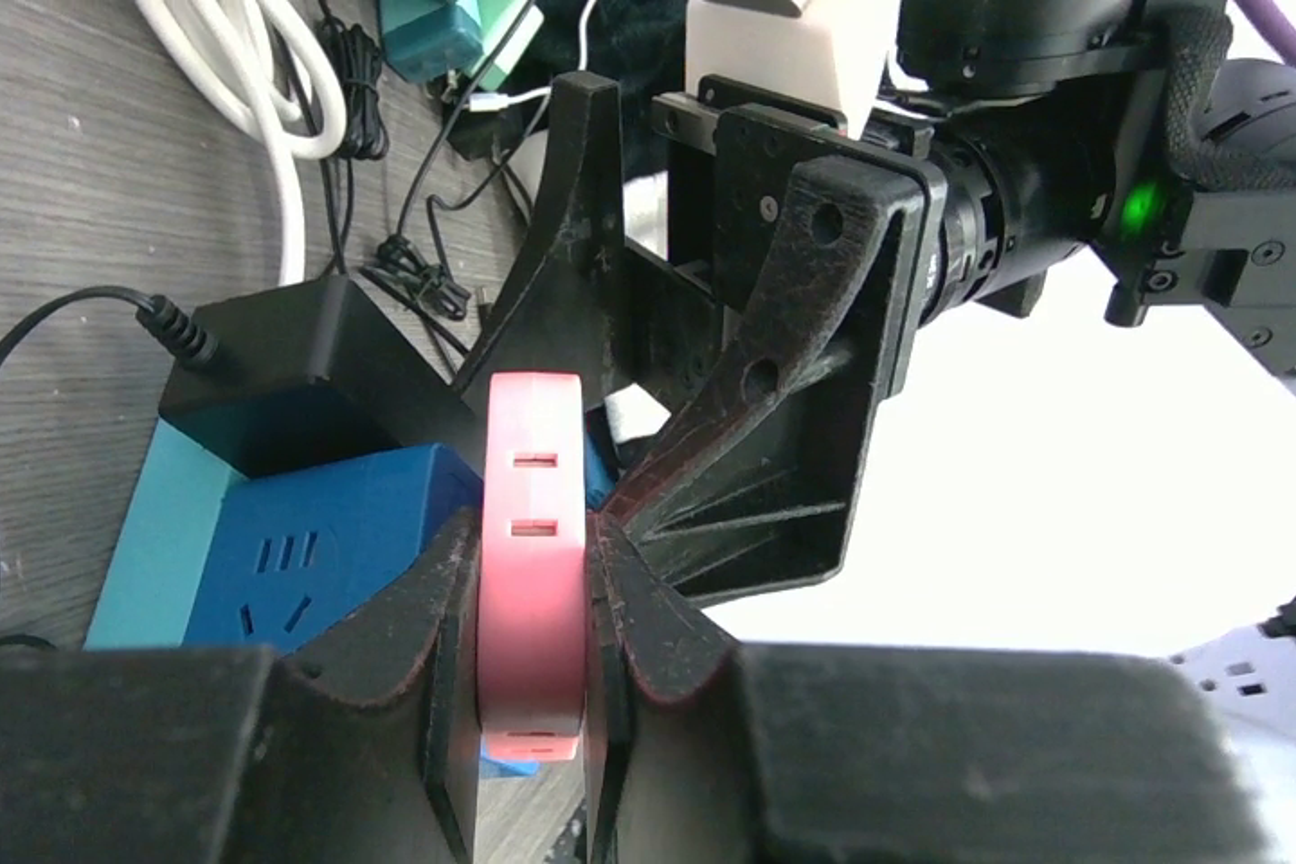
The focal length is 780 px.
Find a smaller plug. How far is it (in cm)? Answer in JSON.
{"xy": [533, 470], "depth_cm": 12.5}
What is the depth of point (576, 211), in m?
0.22
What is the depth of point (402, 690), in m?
0.06
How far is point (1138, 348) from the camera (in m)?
0.64
